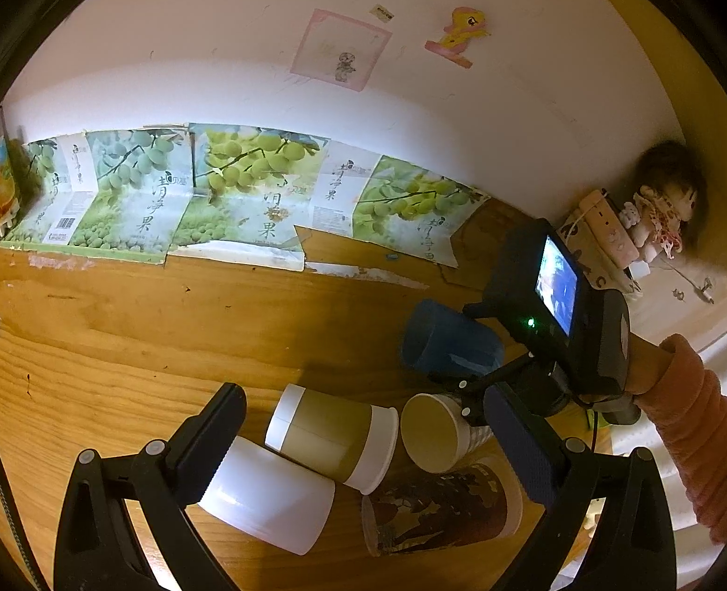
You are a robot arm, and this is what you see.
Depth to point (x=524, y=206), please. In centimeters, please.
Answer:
36.4 cm.
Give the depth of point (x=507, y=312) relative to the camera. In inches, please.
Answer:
5.7 in.
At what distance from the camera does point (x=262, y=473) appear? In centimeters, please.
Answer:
14.8 cm.
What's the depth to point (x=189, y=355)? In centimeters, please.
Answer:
21.4 cm.
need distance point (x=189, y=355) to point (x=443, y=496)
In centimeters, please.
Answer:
23.7 cm.
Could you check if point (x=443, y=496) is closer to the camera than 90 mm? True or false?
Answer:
False.
